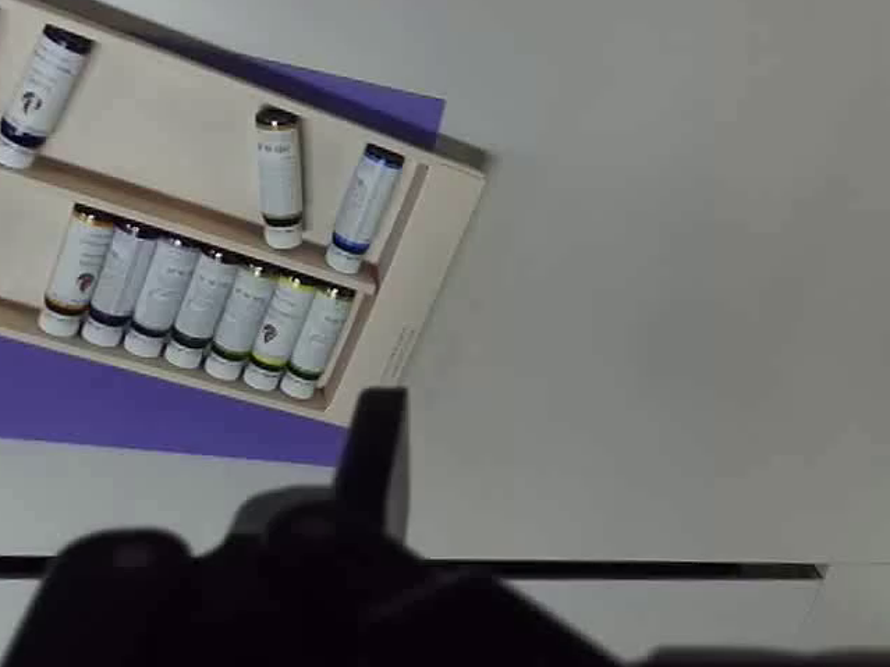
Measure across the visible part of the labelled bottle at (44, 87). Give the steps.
Real size ~ 7.9 cm
Opposite edges: (8, 167), (70, 33)
Size in the image = sqrt((70 - 8)**2 + (167 - 33)**2) = 148 px
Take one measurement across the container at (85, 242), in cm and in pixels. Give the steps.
Real size ~ 7.8 cm
Opposite edges: (55, 334), (97, 210)
Size in the image = sqrt((97 - 55)**2 + (334 - 210)**2) = 131 px
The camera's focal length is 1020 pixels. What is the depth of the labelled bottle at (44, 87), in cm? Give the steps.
Depth = focal length * real size / size in the image = 1020 * 7.9 / 148 = 54.4 cm
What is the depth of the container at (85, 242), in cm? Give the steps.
Depth = focal length * real size / size in the image = 1020 * 7.8 / 131 = 60.7 cm
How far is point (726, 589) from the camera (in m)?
0.864
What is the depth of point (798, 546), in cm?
86.6
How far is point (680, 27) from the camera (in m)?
0.638
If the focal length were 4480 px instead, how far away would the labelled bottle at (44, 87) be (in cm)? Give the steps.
Depth = focal length * real size / size in the image = 4480 * 7.9 / 148 = 239.1 cm
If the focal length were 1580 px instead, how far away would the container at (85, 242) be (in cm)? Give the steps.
Depth = focal length * real size / size in the image = 1580 * 7.8 / 131 = 94.1 cm
